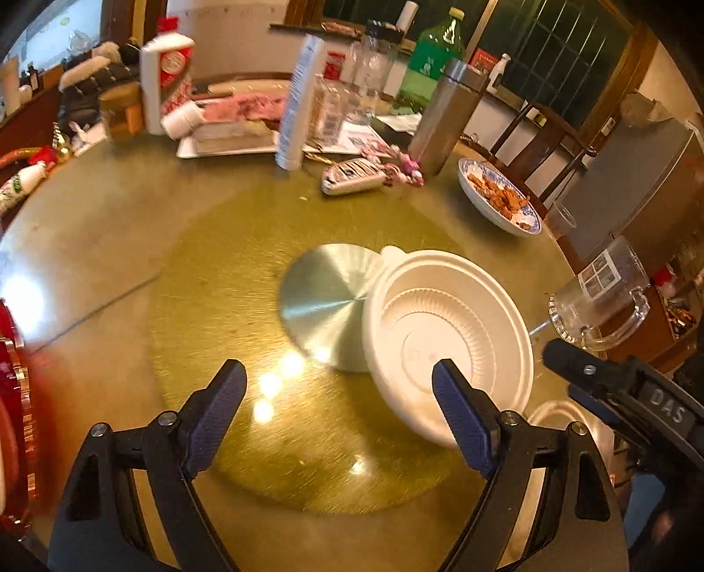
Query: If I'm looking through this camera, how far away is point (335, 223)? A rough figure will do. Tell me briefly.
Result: Roughly 11 in.
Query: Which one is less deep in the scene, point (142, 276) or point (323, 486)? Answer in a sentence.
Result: The closer one is point (323, 486).
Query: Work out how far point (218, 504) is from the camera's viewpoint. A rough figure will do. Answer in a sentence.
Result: It's about 5 in away.
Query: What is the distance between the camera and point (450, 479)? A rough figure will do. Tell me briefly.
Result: 7 in from the camera.
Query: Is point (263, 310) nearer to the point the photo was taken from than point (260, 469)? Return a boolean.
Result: false
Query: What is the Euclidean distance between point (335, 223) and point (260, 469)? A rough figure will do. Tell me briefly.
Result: 9 in or so.
